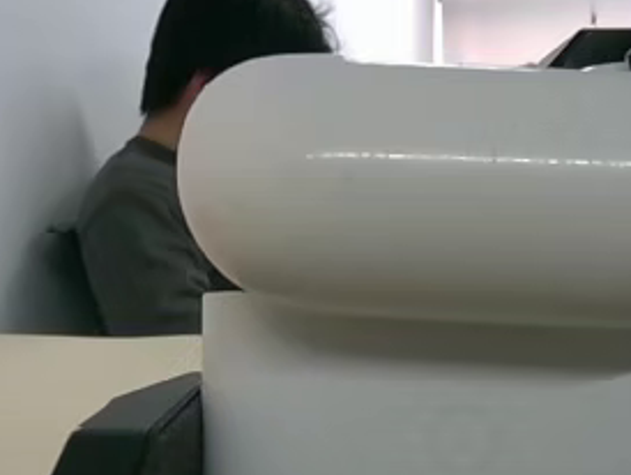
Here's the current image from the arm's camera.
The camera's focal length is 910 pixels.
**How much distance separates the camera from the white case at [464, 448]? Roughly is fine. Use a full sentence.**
The camera sees the white case at [464, 448] at a depth of 8 cm.

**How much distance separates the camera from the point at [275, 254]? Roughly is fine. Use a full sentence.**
The camera sees the point at [275, 254] at a depth of 8 cm.

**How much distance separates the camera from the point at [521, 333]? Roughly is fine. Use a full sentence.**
The camera sees the point at [521, 333] at a depth of 8 cm.

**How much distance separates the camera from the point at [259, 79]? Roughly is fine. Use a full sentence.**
The camera sees the point at [259, 79] at a depth of 8 cm.

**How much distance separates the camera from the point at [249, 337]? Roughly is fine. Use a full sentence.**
The camera sees the point at [249, 337] at a depth of 9 cm.

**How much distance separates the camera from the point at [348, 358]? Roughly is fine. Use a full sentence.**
The camera sees the point at [348, 358] at a depth of 8 cm.

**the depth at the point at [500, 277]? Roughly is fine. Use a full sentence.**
Measured from the camera, the point at [500, 277] is 8 cm away.

